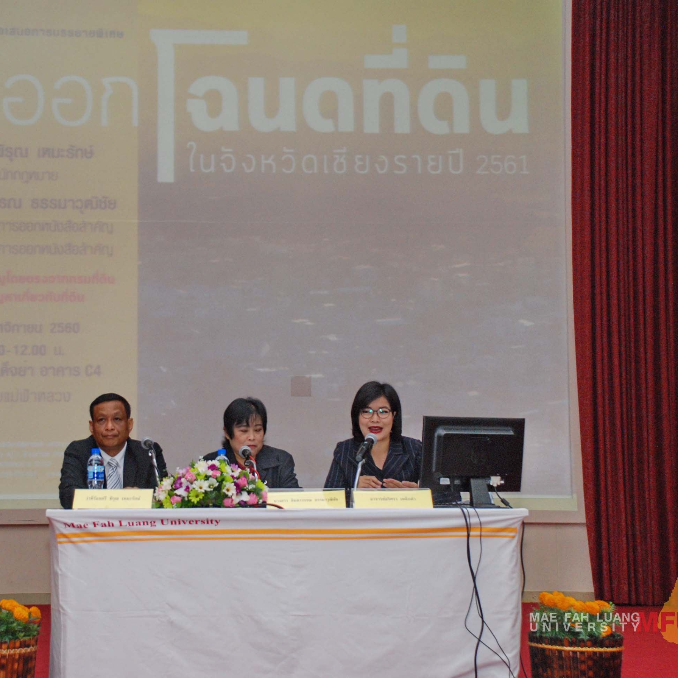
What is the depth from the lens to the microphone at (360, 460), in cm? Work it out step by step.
Edges: (377, 437), (351, 507)
True size across the line of sight ~ 29.9 cm
Apparent size = sqrt((377 - 351)**2 + (507 - 437)**2) = 75 px
Focal length ~ 1850 px
Depth = focal length * true size / apparent size = 1850 * 29.9 / 75 = 737.5 cm
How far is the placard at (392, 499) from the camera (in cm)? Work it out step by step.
Edges: (353, 498), (432, 498)
True size across the line of sight ~ 30.8 cm
Apparent size = 432 - 353 = 79 px
Depth = focal length * true size / apparent size = 1850 * 30.8 / 79 = 721.3 cm
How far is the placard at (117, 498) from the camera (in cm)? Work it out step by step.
Edges: (73, 498), (152, 498)
True size across the line of sight ~ 30.8 cm
Apparent size = 152 - 73 = 79 px
Depth = focal length * true size / apparent size = 1850 * 30.8 / 79 = 721.3 cm
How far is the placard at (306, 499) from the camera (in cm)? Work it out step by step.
Edges: (267, 499), (345, 499)
True size across the line of sight ~ 30.7 cm
Apparent size = 345 - 267 = 78 px
Depth = focal length * true size / apparent size = 1850 * 30.7 / 78 = 728.1 cm
